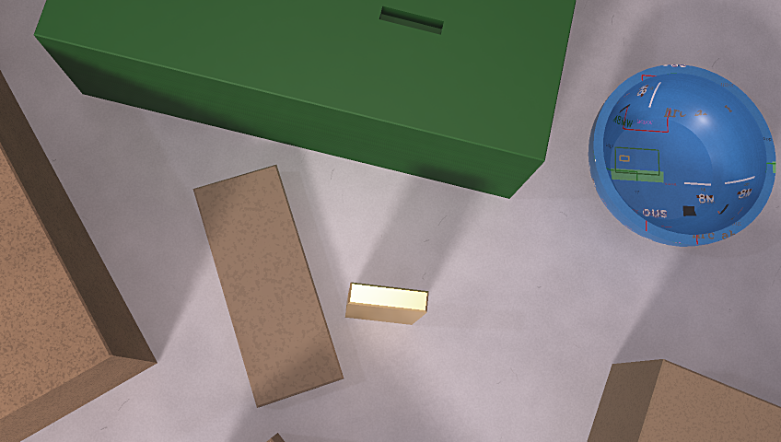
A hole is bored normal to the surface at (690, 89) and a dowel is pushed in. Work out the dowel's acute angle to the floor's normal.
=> 72°
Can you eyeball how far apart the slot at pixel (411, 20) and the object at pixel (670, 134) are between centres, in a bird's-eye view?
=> 5.3 inches
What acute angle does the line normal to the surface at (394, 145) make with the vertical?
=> 90°
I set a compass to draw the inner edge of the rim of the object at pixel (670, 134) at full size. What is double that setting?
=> 3.0 inches
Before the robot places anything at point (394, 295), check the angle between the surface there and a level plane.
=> 0°
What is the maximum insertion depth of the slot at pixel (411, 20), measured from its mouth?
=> 0.3 inches
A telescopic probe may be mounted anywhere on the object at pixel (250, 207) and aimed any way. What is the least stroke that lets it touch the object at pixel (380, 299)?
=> 0.4 inches
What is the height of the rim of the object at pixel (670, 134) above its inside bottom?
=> 1.0 inches
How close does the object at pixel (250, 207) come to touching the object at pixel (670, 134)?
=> 5.3 inches
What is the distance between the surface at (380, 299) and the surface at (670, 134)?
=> 6.9 inches
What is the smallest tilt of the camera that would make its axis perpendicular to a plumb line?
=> 77°
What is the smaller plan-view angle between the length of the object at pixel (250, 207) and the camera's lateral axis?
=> 72°
